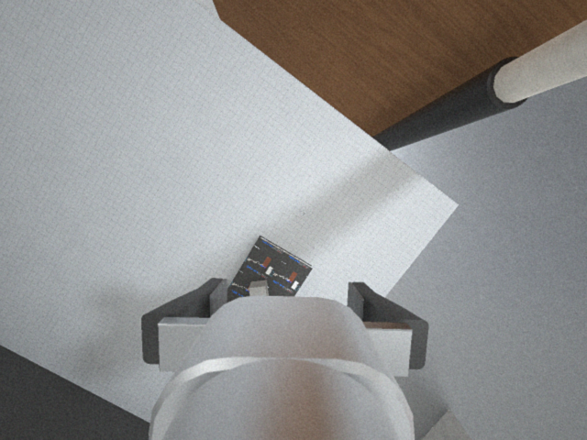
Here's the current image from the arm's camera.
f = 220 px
The book located at (x=271, y=269) sits four hundred forty-one millimetres from the camera.
As far as I can tell, the block located at (x=259, y=288) is four hundred sixteen millimetres from the camera.
Along the camera's viewing axis, the surface at (x=411, y=268) is one thousand four hundred fourteen millimetres out.
The distance between the lens and the surface at (x=524, y=296) is one thousand four hundred sixty-seven millimetres.
A string stretched from the book located at (x=271, y=269) to the surface at (x=524, y=296) would measure one thousand nine hundred thirty-eight millimetres.
